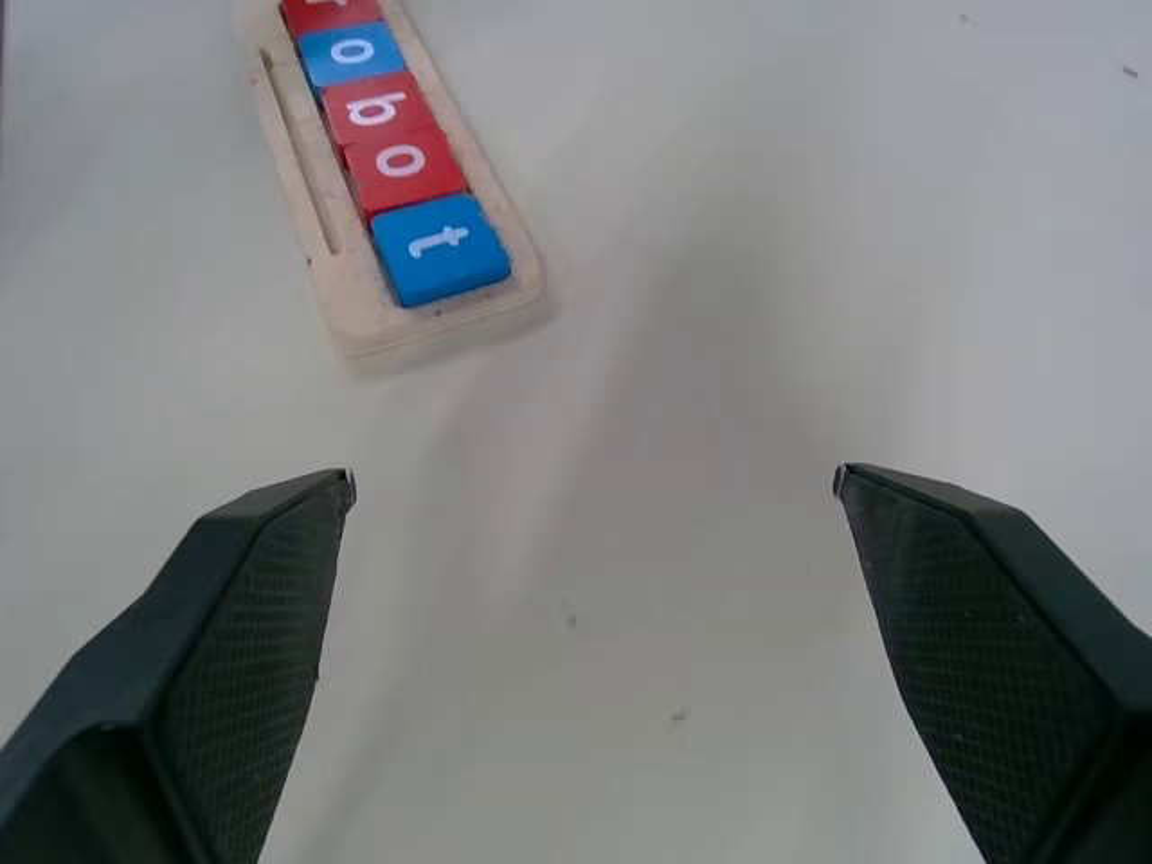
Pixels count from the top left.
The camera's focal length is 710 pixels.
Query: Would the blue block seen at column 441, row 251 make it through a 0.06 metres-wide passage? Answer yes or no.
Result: Yes
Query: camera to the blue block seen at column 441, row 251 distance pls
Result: Around 18.8 centimetres
